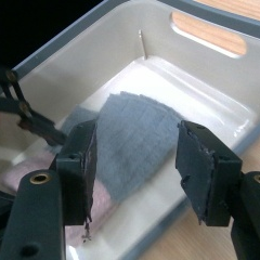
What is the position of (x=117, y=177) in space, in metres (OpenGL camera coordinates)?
(-0.011, -0.041, -0.206)

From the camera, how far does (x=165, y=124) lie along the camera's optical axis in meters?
0.224

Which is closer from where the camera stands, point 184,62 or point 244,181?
point 244,181

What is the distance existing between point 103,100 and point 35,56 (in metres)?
0.093

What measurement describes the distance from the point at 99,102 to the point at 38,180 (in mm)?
222

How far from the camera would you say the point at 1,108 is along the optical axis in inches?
5.85

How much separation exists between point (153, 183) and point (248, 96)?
12.2 centimetres

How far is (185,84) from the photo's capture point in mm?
272

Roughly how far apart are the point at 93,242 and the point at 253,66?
0.202m

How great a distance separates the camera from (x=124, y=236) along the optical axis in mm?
204

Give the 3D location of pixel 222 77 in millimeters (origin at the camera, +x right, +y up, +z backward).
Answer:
(91, 52, -239)

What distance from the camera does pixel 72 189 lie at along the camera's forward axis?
73 millimetres

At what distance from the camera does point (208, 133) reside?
90 mm

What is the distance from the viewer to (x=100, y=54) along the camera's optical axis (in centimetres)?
27.0

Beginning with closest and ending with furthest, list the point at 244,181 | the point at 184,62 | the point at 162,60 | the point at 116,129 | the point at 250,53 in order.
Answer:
the point at 244,181 → the point at 250,53 → the point at 116,129 → the point at 184,62 → the point at 162,60

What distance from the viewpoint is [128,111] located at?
239 mm

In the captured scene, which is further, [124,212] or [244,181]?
[124,212]
